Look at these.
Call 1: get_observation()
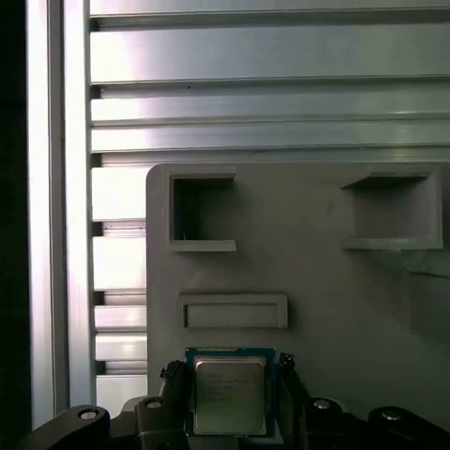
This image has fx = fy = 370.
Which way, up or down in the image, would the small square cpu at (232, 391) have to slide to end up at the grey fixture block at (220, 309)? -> up
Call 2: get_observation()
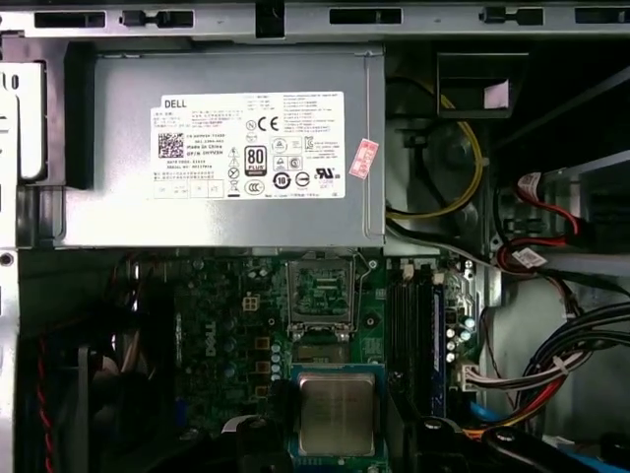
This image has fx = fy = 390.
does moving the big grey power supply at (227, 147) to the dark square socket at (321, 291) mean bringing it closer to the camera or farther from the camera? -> farther
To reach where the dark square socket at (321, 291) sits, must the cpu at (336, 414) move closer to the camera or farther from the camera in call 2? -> farther
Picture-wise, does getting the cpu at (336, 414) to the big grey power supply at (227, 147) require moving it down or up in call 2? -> up
